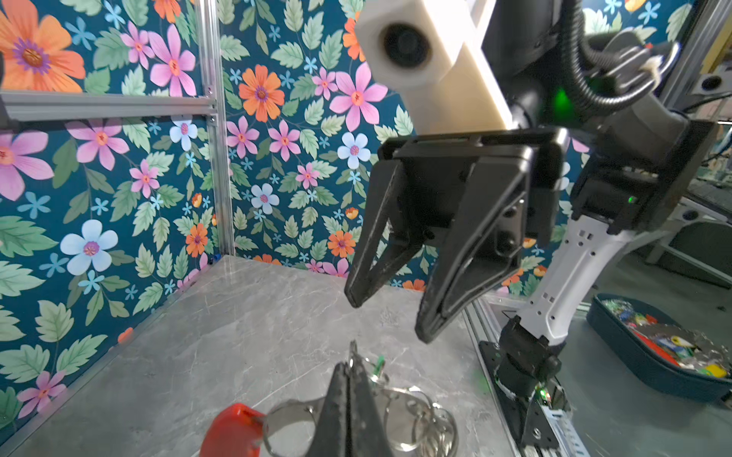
From the camera, how far is the spot at (645, 318)?
(a) 67.4 cm
(b) 132.9 cm
(a)
Depth estimate for the spot at (510, 195), please.
(a) 84.4 cm
(b) 11.5 cm
(c) 22.3 cm
(d) 43.4 cm
(b)
So is the spot at (579, 240) further from the camera than 70 cm, would you say?
(a) Yes
(b) No
(b)
In this picture, how far from the camera is the spot at (506, 182)?
(a) 11.1 cm
(b) 23.2 cm
(a)
Give the 3D distance separating the spot at (510, 195) and the spot at (252, 271).
(a) 72.0 cm
(b) 37.2 cm
(a)
What's the camera depth reading for the spot at (113, 334)?
(a) 14.9 cm
(b) 49.8 cm
(c) 8.1 cm
(d) 27.2 cm
(b)
